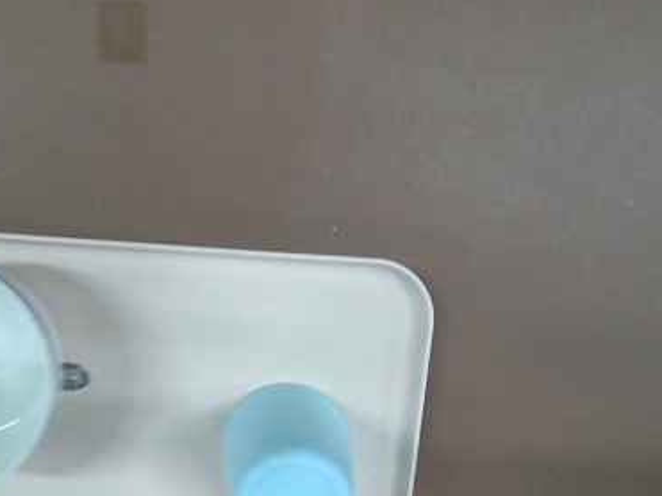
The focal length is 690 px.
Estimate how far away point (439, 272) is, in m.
0.382
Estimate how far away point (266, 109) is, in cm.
35.9
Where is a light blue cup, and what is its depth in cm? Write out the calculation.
Pixel: (288, 462)
Edges: (225, 471), (352, 471)
Apparent span = 352 - 225 = 127 px
True span ~ 6.1 cm
Depth = focal length * true span / apparent span = 690 * 6.1 / 127 = 33.1 cm
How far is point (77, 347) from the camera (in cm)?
38.2
